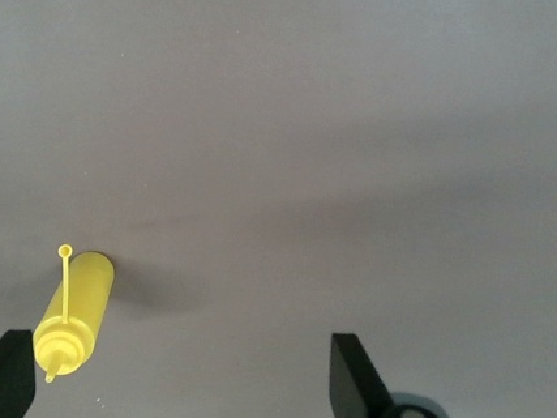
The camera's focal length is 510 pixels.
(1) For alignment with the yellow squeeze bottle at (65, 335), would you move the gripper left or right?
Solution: Left
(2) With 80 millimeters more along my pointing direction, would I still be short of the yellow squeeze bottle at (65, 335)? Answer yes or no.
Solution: Yes
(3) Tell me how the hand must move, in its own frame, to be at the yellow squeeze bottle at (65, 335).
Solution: Left: 103 millimeters, down: 95 millimeters and forward: 203 millimeters
